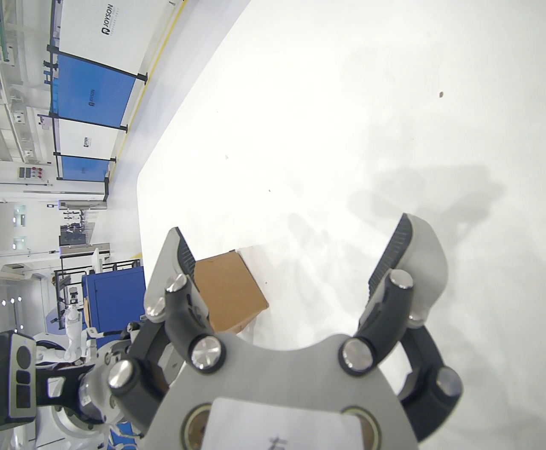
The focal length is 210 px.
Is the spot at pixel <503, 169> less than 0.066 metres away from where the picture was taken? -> no
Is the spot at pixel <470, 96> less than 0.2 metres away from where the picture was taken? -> yes
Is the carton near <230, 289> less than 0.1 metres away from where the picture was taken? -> no
